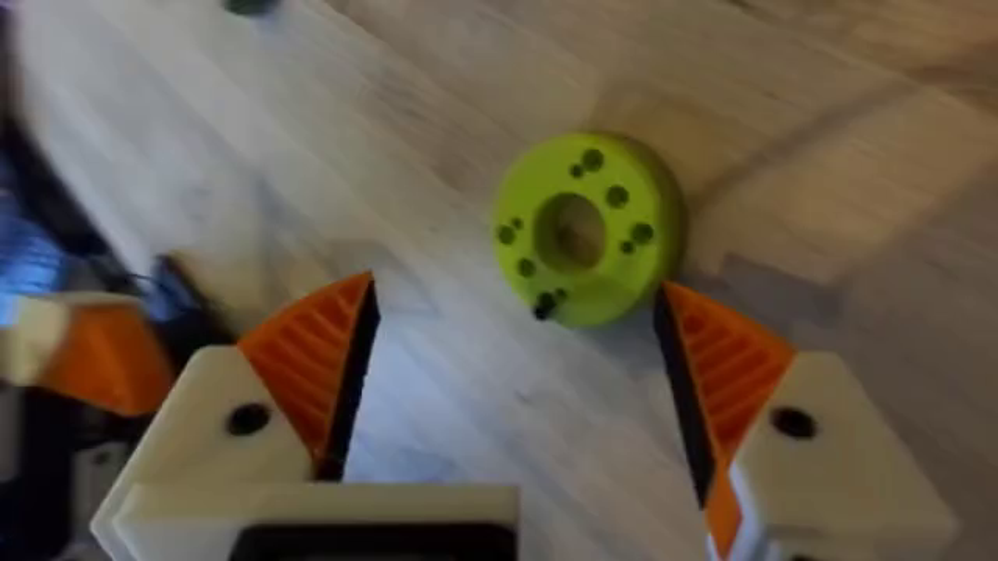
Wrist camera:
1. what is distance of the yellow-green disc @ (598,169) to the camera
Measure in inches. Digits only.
9.6
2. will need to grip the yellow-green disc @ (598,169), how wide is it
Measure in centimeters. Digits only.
8.9
